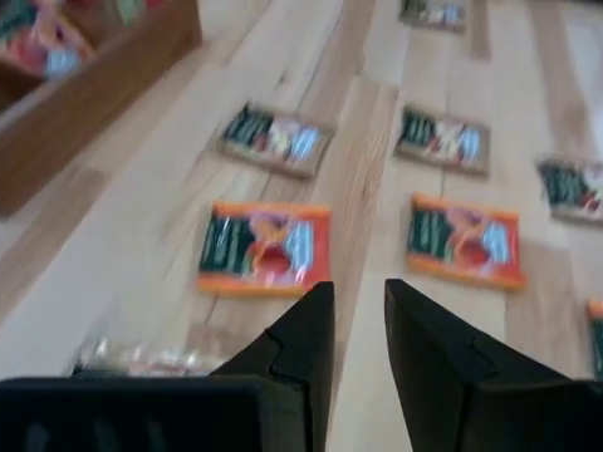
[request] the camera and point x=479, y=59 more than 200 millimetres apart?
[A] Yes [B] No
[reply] [A] Yes
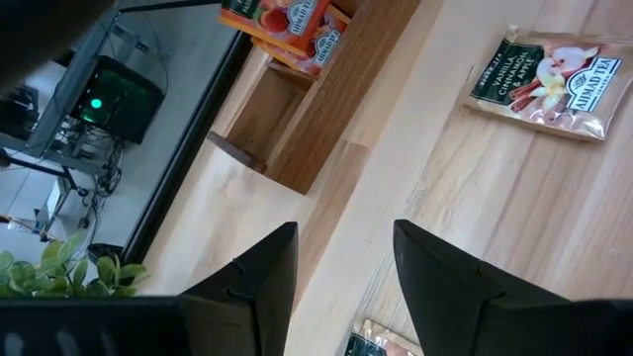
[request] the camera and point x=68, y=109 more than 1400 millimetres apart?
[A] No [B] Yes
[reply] [B] Yes
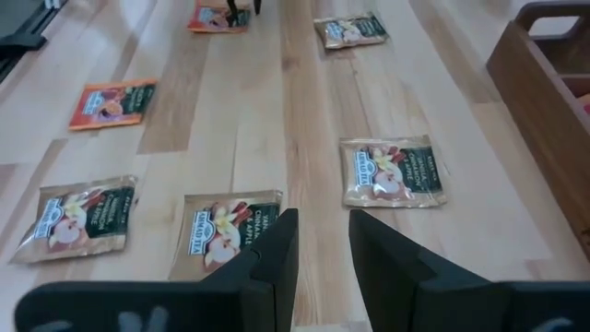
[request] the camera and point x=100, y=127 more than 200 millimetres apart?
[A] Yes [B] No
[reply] [A] Yes
